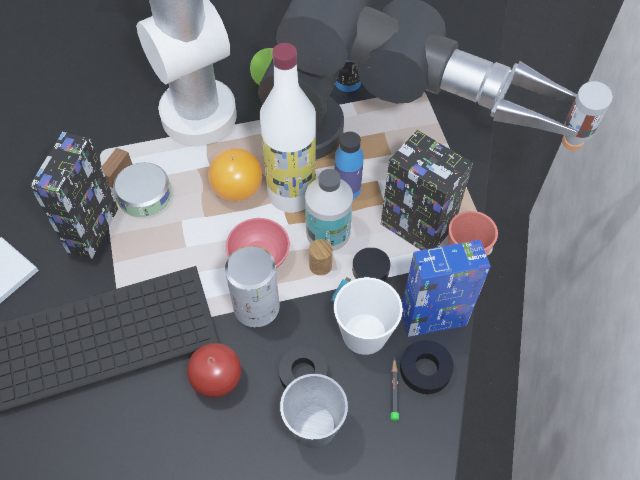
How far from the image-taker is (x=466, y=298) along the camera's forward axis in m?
0.976

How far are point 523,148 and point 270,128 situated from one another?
54.86 inches

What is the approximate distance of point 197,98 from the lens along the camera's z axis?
1164 millimetres

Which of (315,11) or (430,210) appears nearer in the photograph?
(315,11)

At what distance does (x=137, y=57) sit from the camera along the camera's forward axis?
132.8cm

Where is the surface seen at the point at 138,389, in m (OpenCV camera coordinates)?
(-0.245, 0.202, 1.006)

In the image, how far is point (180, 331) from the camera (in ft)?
3.393

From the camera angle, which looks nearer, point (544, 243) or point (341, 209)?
point (341, 209)

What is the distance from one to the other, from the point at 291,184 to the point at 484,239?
0.950ft

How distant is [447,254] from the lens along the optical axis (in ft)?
3.009

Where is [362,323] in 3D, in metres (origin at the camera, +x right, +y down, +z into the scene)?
(0.060, 0.118, 1.053)

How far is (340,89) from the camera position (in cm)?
128.8

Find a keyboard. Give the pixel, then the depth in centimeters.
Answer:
(102, 338), 102.5 centimeters

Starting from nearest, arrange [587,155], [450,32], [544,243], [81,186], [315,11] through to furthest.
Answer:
1. [315,11]
2. [81,186]
3. [450,32]
4. [587,155]
5. [544,243]

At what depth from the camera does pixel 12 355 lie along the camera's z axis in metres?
1.012

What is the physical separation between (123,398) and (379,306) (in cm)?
36.8

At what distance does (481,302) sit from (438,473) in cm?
104.3

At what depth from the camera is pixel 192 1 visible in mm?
1012

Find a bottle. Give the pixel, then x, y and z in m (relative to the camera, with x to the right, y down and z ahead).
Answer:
[329,209], at (0.013, -0.042, 1.032)
